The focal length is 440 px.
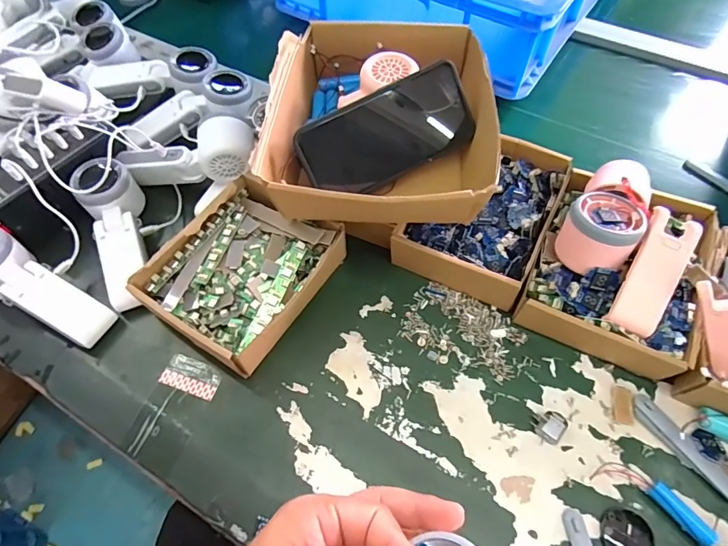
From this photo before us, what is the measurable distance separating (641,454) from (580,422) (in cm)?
5.1

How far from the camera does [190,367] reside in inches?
16.32

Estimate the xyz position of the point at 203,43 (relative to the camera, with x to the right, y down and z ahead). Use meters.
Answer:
(-0.287, -0.410, 0.794)

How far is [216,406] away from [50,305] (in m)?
0.19

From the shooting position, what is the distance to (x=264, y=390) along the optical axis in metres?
0.40

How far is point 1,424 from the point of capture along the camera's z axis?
107.3 cm

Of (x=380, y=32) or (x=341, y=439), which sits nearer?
(x=341, y=439)

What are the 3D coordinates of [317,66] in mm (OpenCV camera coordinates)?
(-52, -233, 500)

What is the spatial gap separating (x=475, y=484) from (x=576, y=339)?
164 mm

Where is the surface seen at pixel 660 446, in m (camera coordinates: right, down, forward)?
(0.246, 0.143, 0.368)

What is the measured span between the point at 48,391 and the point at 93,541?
865 millimetres

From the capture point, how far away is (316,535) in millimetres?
225

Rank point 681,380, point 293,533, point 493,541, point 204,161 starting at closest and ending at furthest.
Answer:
point 293,533 < point 493,541 < point 681,380 < point 204,161

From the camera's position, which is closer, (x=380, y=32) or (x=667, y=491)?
(x=667, y=491)

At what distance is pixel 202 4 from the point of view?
0.77m

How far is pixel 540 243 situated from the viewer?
0.42m

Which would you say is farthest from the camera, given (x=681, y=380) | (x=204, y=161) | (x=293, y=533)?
(x=204, y=161)

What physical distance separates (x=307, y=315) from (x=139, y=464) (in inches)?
7.47

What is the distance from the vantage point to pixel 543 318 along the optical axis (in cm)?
42.3

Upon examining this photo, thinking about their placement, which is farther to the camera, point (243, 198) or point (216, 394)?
point (243, 198)

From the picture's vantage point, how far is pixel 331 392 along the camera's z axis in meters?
0.40

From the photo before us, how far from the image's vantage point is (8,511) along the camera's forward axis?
1006 millimetres

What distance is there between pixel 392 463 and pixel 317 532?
0.15m
